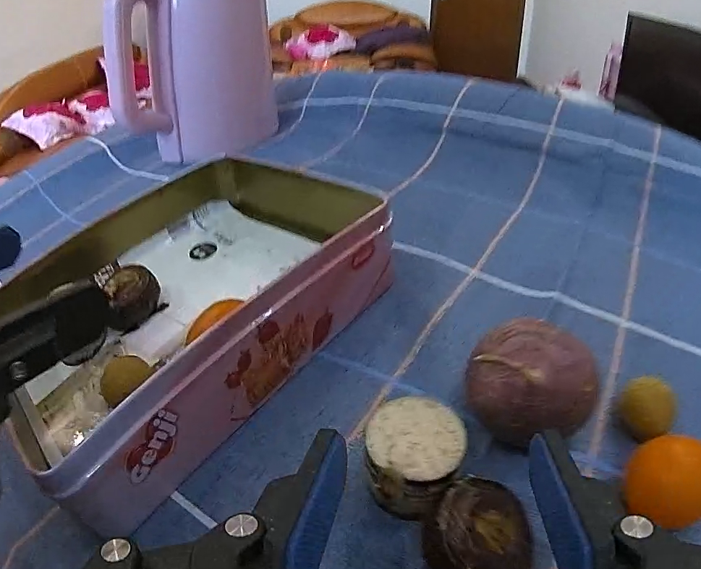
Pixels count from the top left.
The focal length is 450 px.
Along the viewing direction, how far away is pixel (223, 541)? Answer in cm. Around 6.9 cm.
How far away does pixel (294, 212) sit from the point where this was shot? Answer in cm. Somewhere near 27.7 cm.
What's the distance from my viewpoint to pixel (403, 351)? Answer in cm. Its depth is about 19.7 cm.
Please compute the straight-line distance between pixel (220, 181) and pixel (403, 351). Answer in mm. Roughly 186 mm in a straight line.
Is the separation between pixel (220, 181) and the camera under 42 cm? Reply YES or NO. YES
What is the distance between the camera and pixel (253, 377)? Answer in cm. Pixel (253, 377) sits about 17.1 cm away.
